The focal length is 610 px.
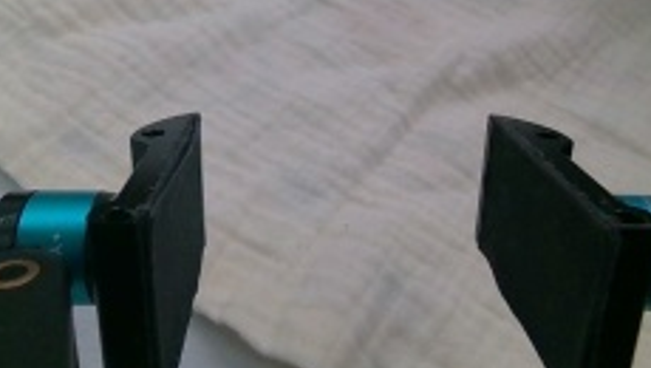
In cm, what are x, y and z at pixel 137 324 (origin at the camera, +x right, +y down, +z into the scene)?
(-2.3, 1.7, 7.4)

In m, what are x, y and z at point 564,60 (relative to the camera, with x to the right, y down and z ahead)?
(0.106, -0.055, 0.277)

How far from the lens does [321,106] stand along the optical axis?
0.754ft

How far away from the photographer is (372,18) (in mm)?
269

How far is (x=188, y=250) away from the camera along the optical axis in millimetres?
88

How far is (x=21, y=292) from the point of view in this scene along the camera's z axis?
2.45 inches

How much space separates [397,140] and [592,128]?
0.285ft

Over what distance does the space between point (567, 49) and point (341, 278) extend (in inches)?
6.53

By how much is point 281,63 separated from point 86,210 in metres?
0.171

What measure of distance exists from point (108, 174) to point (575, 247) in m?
0.152

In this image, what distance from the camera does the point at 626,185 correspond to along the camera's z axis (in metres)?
0.239

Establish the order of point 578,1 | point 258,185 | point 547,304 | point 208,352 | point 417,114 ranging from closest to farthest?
1. point 547,304
2. point 208,352
3. point 258,185
4. point 417,114
5. point 578,1

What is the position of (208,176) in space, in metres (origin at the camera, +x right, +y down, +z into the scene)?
(-0.039, -0.003, 0.200)

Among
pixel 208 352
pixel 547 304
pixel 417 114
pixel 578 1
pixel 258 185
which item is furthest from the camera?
pixel 578 1

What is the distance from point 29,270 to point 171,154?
0.089 feet

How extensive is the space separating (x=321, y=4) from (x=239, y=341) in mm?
157

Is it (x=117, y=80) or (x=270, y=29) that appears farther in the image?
(x=270, y=29)

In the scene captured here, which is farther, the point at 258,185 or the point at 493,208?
the point at 258,185

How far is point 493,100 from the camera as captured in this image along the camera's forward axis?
0.254 metres

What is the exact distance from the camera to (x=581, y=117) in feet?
0.847

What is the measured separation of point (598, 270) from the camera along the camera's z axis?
7.5 centimetres

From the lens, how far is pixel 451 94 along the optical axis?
9.84 inches

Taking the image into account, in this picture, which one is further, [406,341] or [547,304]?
[406,341]
